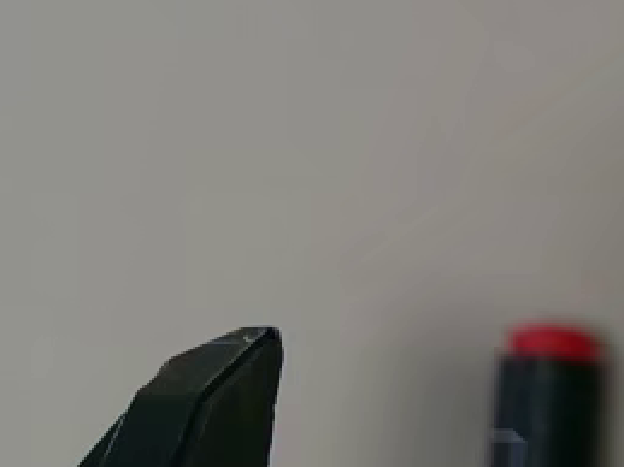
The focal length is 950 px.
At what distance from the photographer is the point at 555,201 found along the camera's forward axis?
174mm

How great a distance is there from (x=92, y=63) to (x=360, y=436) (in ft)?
0.305

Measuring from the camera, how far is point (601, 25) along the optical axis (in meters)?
0.182

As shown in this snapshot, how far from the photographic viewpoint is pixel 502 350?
167mm

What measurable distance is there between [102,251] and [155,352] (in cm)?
2.3

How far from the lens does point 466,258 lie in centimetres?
17.4

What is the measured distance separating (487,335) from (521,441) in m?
0.023

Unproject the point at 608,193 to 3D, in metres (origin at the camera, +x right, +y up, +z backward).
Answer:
(0.055, 0.008, -0.172)

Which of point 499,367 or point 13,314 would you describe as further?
point 13,314

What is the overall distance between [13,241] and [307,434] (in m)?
0.069

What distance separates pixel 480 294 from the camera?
172mm

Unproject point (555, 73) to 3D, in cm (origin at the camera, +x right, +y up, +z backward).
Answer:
(4.7, 3.1, -18.1)

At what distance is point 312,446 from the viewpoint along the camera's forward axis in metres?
0.170

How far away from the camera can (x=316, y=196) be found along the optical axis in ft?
0.604

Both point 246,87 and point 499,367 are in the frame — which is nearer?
point 499,367

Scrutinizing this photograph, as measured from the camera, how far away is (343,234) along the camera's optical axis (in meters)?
0.181

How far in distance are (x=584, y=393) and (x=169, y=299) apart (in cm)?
7.9

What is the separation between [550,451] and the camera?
5.93 inches

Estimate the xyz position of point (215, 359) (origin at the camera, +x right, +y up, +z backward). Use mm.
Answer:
(-10, -14, -107)

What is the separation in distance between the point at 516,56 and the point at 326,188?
0.045m

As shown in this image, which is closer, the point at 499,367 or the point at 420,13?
the point at 499,367
